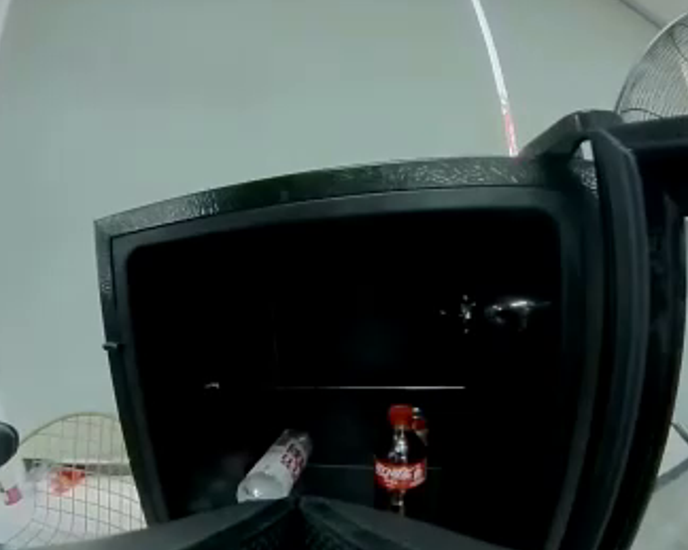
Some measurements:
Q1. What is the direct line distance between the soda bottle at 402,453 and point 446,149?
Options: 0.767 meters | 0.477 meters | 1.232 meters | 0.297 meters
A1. 0.767 meters

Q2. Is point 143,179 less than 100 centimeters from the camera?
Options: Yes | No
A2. Yes

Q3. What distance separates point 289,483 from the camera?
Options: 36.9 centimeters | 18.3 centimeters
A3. 36.9 centimeters

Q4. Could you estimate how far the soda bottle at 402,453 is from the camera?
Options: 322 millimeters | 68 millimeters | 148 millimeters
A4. 322 millimeters

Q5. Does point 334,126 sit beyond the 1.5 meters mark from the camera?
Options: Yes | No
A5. No

